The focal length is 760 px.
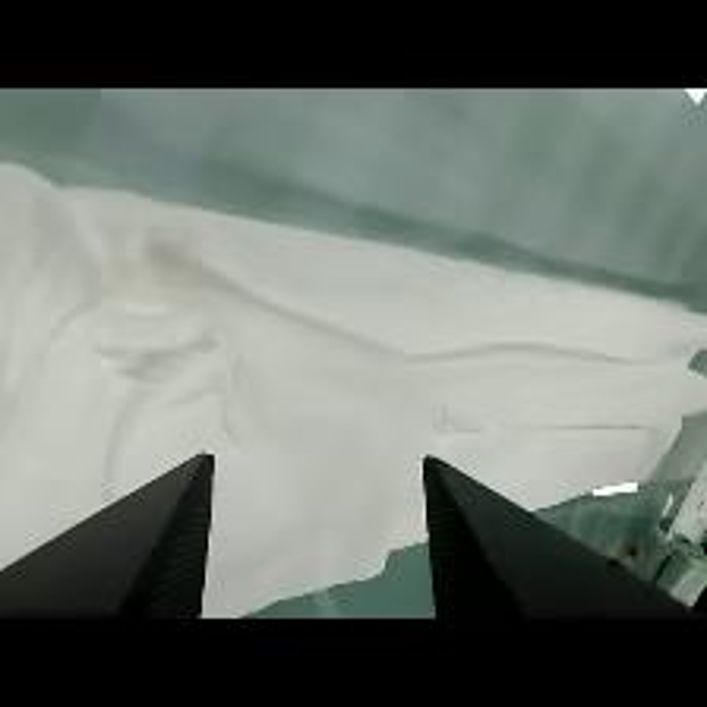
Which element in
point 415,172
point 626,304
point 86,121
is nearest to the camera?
point 86,121

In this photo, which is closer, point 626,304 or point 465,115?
point 465,115

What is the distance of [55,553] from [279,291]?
0.685ft

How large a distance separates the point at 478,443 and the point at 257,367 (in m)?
0.21

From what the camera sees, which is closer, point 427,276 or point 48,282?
point 48,282

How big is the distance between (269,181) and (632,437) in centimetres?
51.3

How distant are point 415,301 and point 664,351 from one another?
36.0 cm

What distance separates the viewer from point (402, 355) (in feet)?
1.17

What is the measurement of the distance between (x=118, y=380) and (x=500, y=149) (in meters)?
0.20

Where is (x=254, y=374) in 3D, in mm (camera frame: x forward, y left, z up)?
(292, 29, -3)

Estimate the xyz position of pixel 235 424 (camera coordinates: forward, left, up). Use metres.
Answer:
(0.299, 0.037, -0.023)

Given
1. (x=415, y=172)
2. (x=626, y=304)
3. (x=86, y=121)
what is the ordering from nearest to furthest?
(x=86, y=121) < (x=415, y=172) < (x=626, y=304)

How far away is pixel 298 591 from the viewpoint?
1.295 feet

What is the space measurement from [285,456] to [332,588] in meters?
0.12

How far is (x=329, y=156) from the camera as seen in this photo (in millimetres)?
267

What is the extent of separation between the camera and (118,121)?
207 millimetres

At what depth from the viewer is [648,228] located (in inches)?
19.20

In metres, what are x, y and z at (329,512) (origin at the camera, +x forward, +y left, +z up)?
(0.381, 0.000, -0.074)

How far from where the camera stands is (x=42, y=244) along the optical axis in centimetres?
20.6

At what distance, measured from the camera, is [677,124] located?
452mm

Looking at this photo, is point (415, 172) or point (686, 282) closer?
point (415, 172)

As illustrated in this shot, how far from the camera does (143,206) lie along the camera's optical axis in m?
0.22

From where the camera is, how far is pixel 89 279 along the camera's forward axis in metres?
0.22
